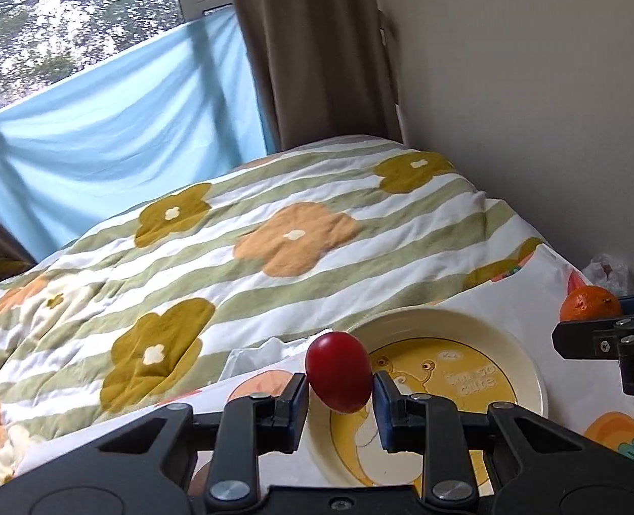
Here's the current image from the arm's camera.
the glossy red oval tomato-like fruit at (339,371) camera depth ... 5.5 inches.
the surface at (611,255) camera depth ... 27.8 inches.
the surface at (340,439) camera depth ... 11.4 inches.
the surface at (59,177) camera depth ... 51.1 inches.
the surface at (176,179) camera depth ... 59.5 inches.
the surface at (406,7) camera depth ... 42.2 inches.
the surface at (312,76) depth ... 52.1 inches.
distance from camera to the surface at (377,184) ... 40.5 inches.
